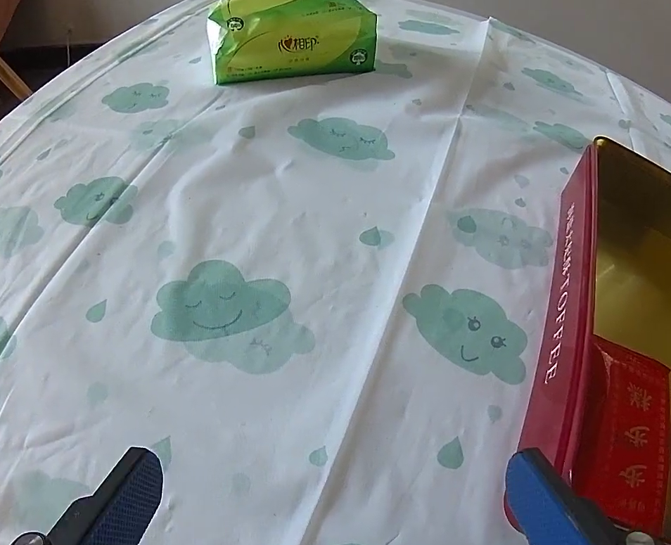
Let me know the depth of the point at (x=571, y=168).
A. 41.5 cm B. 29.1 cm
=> B
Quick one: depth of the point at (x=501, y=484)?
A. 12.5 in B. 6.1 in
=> B
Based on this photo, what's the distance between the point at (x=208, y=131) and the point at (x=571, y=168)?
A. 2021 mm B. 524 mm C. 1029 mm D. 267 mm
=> D
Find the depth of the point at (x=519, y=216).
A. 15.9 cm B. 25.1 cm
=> B
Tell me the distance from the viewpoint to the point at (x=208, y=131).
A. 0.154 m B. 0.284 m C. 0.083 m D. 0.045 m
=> B
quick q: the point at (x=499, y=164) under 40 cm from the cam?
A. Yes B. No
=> A
